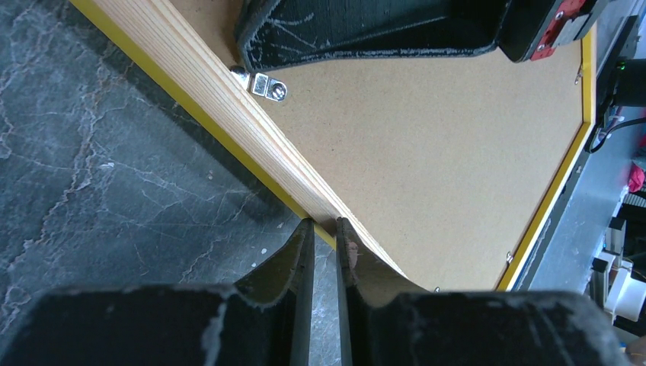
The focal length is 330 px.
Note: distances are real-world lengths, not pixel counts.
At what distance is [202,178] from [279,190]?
3.0cm

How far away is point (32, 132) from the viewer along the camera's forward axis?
9.1 centimetres

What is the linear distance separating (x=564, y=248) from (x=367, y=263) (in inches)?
22.70

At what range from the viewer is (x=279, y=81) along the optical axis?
0.421 feet

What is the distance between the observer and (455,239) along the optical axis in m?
0.26

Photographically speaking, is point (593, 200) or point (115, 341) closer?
point (115, 341)

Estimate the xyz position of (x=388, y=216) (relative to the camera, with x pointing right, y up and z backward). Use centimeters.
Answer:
(3.6, -1.9, -19.6)

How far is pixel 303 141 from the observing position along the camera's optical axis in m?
0.14

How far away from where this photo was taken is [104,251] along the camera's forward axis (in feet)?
0.36

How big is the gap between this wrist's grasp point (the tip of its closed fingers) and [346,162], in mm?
34

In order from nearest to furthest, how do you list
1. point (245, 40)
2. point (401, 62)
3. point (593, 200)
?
point (245, 40), point (401, 62), point (593, 200)

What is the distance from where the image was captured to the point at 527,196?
0.34 meters

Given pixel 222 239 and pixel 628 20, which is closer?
pixel 222 239

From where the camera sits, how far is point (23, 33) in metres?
0.09

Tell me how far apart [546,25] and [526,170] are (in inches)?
10.72

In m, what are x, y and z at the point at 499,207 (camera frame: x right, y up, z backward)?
(0.156, -0.022, -0.299)

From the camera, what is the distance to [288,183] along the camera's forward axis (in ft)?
0.42

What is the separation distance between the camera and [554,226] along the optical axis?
1.499 ft

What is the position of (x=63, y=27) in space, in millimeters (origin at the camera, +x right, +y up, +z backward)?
(-73, 43, -90)

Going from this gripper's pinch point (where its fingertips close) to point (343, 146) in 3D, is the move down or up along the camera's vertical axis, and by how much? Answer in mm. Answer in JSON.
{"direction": "up", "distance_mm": 37}

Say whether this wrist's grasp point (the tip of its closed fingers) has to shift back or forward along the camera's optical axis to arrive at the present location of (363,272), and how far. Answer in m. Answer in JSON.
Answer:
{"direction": "back", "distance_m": 0.065}

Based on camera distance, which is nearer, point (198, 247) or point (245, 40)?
point (245, 40)

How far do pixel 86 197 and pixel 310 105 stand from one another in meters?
0.09

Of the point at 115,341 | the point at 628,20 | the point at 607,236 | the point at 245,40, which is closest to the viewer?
the point at 115,341

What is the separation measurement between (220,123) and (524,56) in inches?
3.79

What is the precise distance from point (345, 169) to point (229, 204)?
2.31 inches

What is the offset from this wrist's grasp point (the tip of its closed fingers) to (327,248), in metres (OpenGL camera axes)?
(0.001, -0.016, -0.029)
